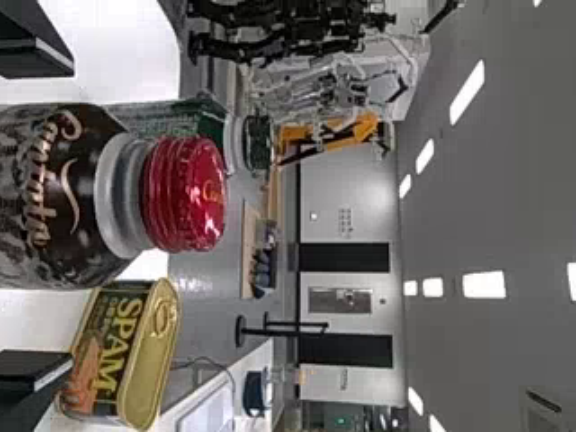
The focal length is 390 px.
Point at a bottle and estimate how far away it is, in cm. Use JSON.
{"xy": [63, 195], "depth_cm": 11.2}
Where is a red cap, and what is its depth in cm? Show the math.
Location: (184, 193)
Edges: (180, 140), (187, 249)
Size in the image = √((187 − 180)² + (249 − 140)²) = 109 px
Real size ≈ 3.5 cm
Depth = focal length × real size / size in the image = 390 × 3.5 / 109 = 12.5 cm
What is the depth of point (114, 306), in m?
0.272
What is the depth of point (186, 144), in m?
0.125
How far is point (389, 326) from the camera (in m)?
6.988
